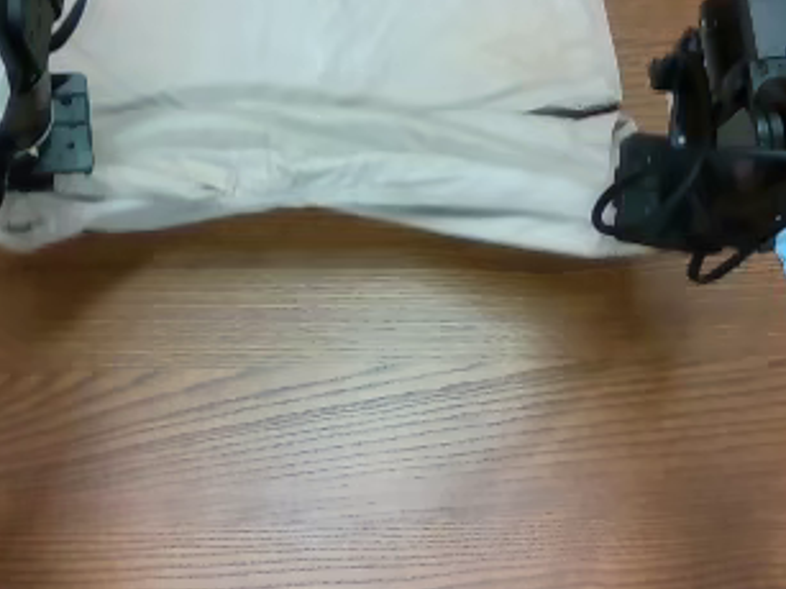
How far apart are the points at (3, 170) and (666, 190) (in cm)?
40.6
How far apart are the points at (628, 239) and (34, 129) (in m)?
0.367
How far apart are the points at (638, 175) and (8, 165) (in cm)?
38.6
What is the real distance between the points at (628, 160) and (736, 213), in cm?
8.0
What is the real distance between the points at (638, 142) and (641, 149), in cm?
0.5
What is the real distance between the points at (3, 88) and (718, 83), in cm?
39.0
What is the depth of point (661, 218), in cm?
72.6
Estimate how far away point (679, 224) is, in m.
0.725
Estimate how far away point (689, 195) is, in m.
0.698
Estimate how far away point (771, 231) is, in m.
0.740
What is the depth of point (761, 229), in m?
0.739
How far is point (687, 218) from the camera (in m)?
0.714
